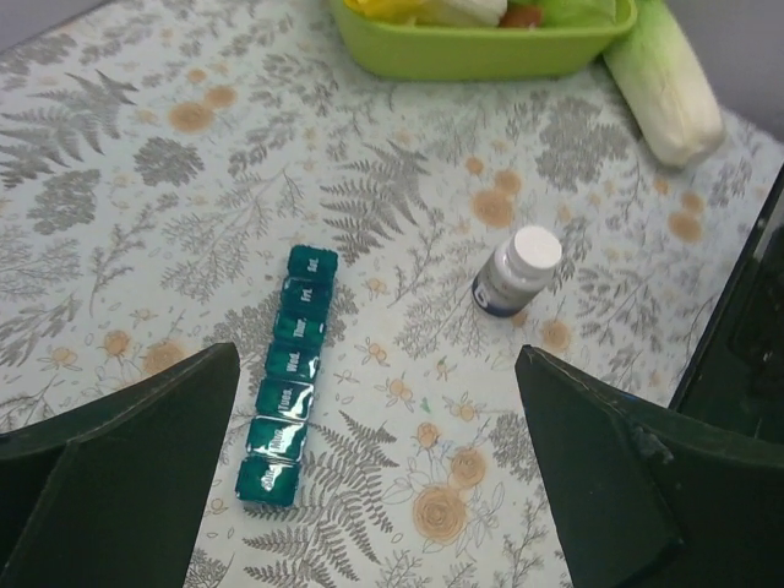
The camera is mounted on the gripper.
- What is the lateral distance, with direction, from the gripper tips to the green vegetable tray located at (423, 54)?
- 4.1 cm to the right
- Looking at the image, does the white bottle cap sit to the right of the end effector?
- yes
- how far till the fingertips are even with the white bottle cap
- roughly 18.0 cm
